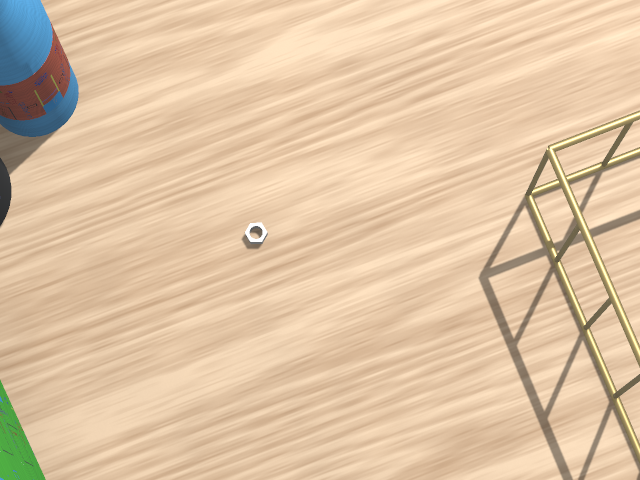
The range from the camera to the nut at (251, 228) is 1144 mm.
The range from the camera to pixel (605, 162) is 1142 mm.
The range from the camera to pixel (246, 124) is 1164 mm.
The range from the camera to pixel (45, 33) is 1033 mm.
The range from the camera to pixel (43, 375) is 1130 mm.
